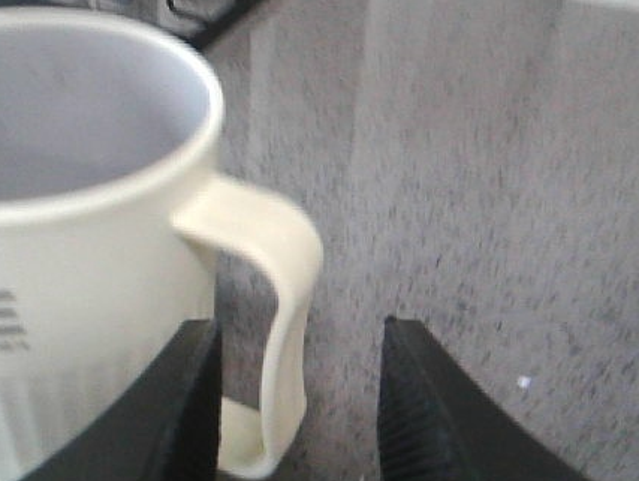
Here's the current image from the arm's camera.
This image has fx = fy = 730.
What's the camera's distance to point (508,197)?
31.2 cm
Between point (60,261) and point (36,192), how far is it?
7.9 cm
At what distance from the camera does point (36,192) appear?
20.5 cm
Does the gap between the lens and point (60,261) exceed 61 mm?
Yep
